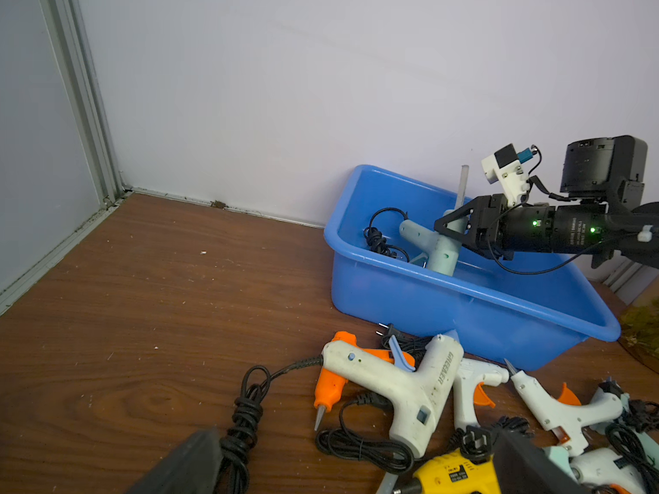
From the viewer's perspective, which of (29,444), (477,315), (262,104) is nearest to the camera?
(29,444)

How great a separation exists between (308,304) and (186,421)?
0.656ft

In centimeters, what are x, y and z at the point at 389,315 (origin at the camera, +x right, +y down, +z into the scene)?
(8.8, 9.4, 40.7)

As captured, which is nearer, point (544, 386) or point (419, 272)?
point (419, 272)

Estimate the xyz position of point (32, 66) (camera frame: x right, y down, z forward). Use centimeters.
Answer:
(-38.3, -21.9, 42.8)

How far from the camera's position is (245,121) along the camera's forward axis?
0.55 m

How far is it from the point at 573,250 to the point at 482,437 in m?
0.23

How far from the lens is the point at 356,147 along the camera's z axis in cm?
56.3

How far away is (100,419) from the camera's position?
26.8 centimetres

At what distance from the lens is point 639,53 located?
1.498ft

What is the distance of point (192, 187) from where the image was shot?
0.62 m

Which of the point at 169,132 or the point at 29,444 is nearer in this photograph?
the point at 29,444

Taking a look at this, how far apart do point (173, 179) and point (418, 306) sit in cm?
52.7

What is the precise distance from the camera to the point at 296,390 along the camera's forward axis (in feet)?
1.05

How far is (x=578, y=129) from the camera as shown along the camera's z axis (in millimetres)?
522

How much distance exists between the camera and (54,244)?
48.5 cm

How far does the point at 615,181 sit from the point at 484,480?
31.8 centimetres

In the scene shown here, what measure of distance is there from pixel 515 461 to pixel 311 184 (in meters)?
0.57

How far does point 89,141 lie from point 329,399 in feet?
1.83

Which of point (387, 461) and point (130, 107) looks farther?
point (130, 107)

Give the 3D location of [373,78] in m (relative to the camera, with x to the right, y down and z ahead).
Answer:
(0.076, -0.261, 0.502)

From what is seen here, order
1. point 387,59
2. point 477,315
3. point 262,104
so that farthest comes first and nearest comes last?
point 262,104 → point 387,59 → point 477,315

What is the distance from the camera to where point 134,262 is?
0.43 metres
